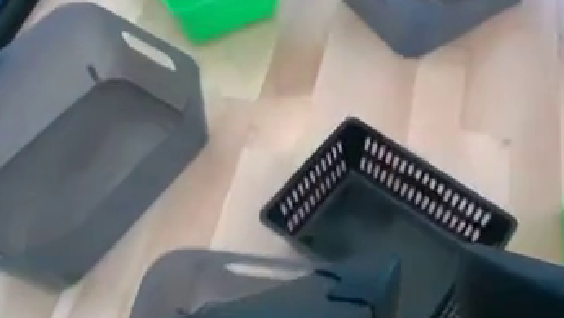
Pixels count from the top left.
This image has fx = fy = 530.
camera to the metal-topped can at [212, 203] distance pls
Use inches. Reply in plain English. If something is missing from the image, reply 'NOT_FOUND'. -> NOT_FOUND
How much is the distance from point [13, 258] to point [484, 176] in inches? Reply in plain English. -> The estimated distance from point [484, 176] to point [13, 258] is 14.5 inches.
